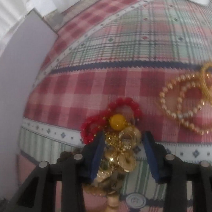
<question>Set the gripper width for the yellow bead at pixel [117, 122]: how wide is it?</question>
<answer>0.018 meters.</answer>
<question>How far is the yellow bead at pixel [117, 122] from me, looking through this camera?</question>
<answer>0.125 meters.</answer>
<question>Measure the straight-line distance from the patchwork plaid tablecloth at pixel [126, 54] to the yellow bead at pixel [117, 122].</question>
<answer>0.093 meters.</answer>
